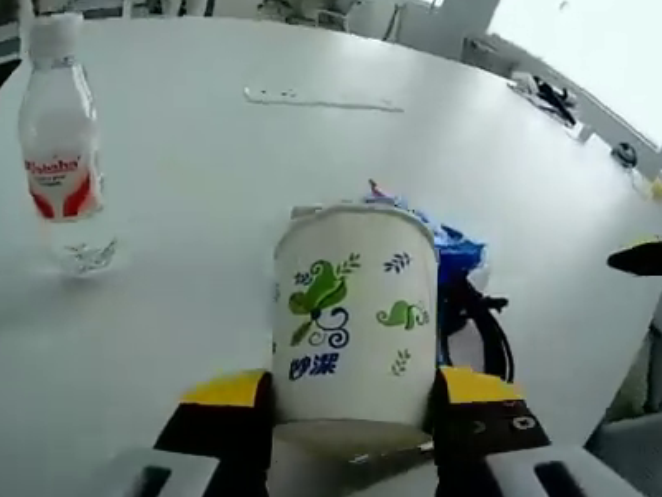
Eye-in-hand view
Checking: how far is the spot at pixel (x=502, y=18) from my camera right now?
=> ~218.2 cm.
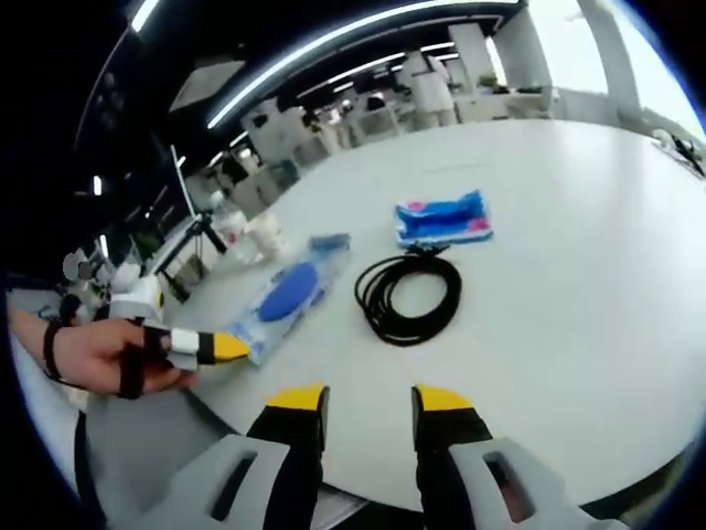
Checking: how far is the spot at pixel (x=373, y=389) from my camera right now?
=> ~18.1 cm.
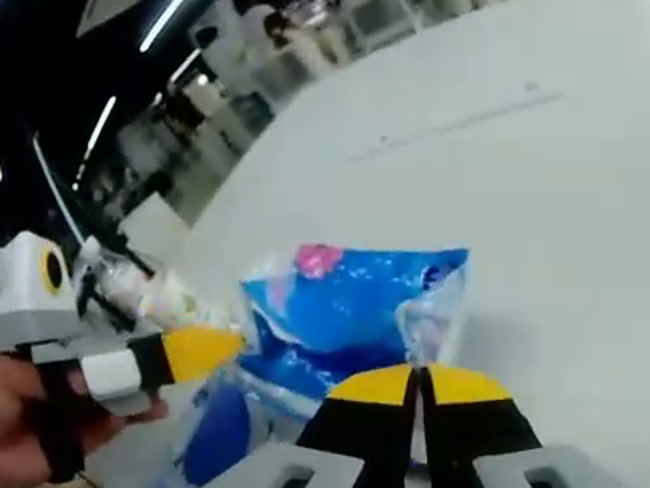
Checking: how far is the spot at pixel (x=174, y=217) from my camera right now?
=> ~195.2 cm.
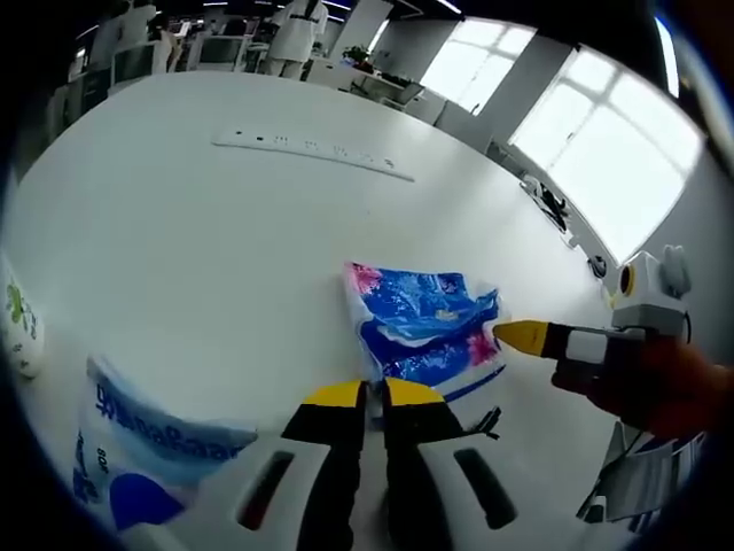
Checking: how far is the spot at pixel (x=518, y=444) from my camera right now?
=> ~14.1 cm.
